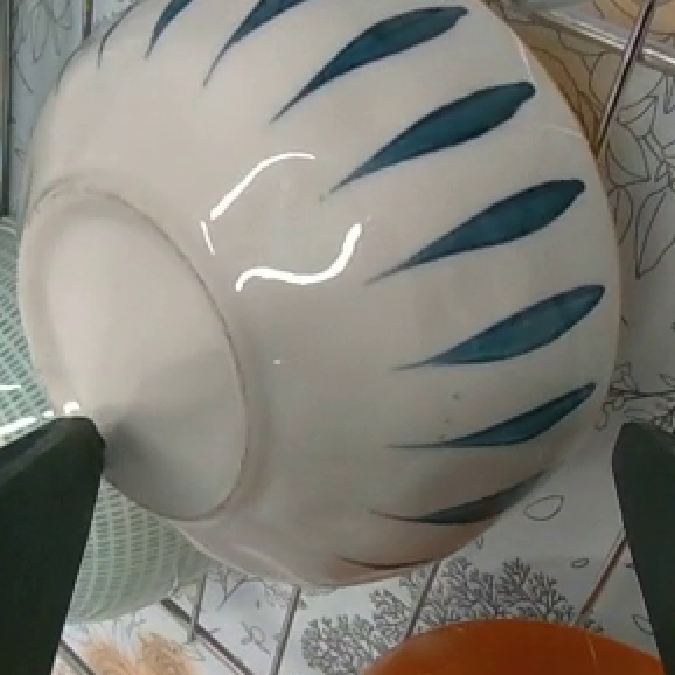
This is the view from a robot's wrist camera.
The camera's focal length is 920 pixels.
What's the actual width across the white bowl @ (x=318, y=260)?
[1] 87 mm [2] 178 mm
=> [1]
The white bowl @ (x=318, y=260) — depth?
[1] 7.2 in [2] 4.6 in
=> [2]
